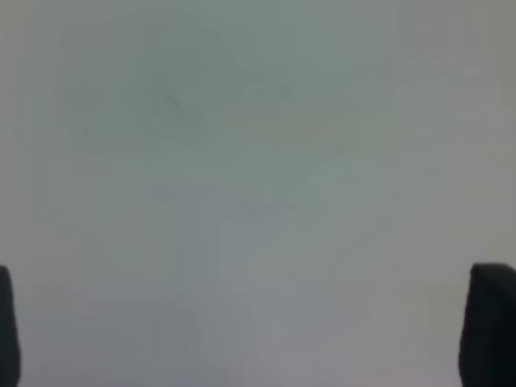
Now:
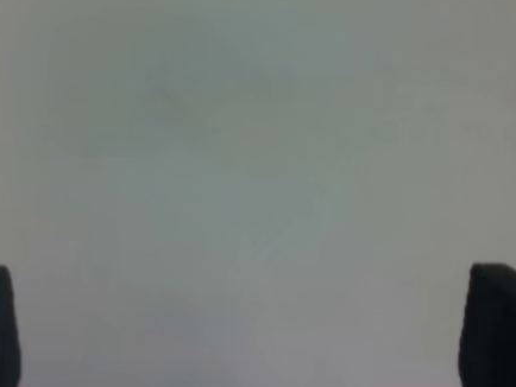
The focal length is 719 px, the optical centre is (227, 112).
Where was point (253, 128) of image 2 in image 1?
[253, 129]
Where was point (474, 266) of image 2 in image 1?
[475, 267]
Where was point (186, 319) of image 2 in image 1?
[185, 320]
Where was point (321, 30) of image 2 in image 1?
[321, 30]
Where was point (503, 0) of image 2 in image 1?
[503, 1]
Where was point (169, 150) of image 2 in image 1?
[169, 150]
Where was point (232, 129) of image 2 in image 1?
[232, 130]
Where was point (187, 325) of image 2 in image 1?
[186, 326]
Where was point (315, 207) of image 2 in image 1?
[315, 207]
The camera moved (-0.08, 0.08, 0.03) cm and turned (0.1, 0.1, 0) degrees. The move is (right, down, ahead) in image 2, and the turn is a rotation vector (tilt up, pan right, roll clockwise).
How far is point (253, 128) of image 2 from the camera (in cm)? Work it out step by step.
In image 1: (253, 129)
Lens distortion: small
Without the rotation = (253, 129) rotated by (-0.1, -0.1, 0) degrees = (252, 130)
Shift in y = 130 - 128 = 2 px, too small to triangulate
Estimated depth ≈ 40.6 cm
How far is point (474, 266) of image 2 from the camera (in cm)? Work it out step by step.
In image 1: (475, 267)
Lens distortion: small
Without the rotation = (475, 267) rotated by (-0.1, -0.1, 0) degrees = (474, 268)
Shift in y = 268 - 266 = 2 px, too small to triangulate
Estimated depth ≈ 36.6 cm
